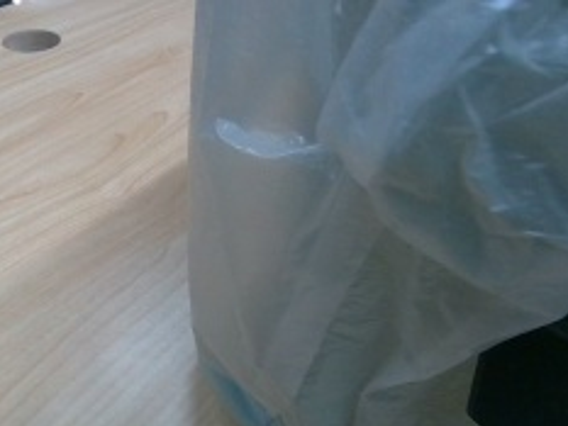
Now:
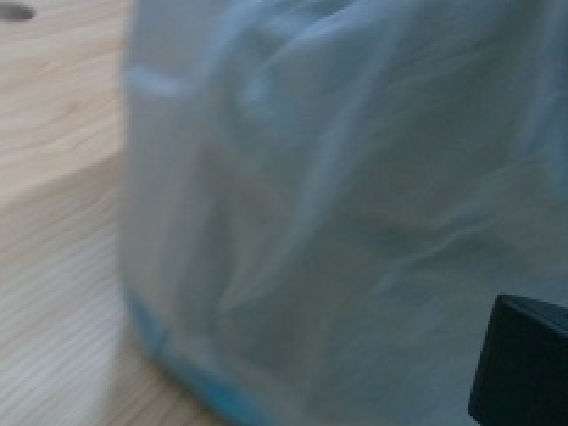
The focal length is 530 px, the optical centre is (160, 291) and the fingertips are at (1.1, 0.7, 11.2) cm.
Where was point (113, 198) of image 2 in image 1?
[183, 250]
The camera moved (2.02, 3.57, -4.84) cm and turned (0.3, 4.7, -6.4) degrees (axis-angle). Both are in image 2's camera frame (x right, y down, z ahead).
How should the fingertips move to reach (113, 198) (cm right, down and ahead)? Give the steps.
In image 1: (183, 250)
Lens distortion: small
Corrected for the turn = (183, 250) rotated by (-0.3, -4.7, 6.4) degrees = (144, 253)
Shift in y = 253 − 198 = 55 px
Pixels from centre = 253 − 291 = -38 px
Depth = (focal length × move down − pixels from centre × move ahead) ÷ shift = (530 × 3.57 − (-38) × (-4.84)) ÷ 55 = (1892.1 − 183.92) ÷ 55 = 1708.18 ÷ 55 = 31.1 cm
Right of the camera = (x − centre x) × depth ÷ focal length = (113 − 160) × 31.1 ÷ 530 = -2.8 cm
Down from the camera = (y − centre y) × depth ÷ focal length = (198 − 291) × 31.1 ÷ 530 = -5.5 cm
From the fingertips = (right, down, depth) − fingertips = (-2.8, -5.5, 31.1) − (1.1, 0.7, 11.2) = (-3.9, -6.2, 19.9) cm
Between the fingers? no
